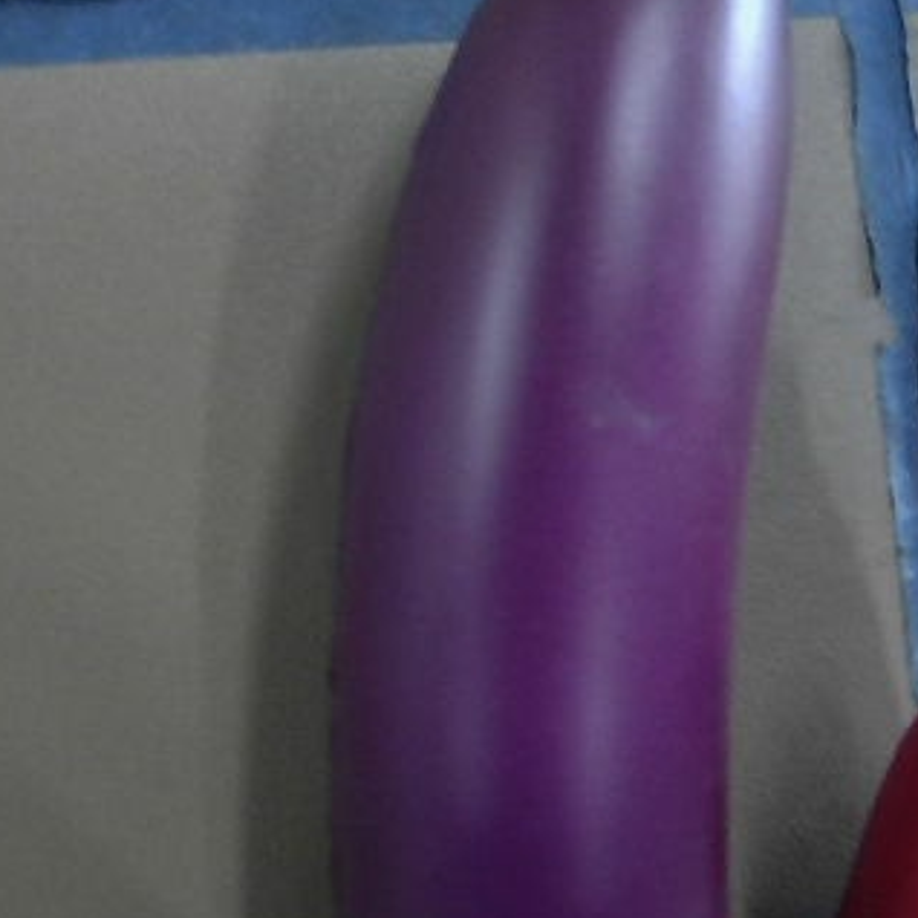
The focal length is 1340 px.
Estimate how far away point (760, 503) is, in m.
0.169
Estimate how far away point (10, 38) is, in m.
0.152
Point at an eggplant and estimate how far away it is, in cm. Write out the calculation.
Position in the image: (561, 362)
Opposite edges: (348, 492), (740, 515)
Span in pixels = √((740 − 348)² + (515 − 492)²) = 393 px
Actual span ≈ 4.0 cm
Depth = focal length × actual span / span in pixels = 1340 × 4.0 / 393 = 13.6 cm
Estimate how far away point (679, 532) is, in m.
0.130
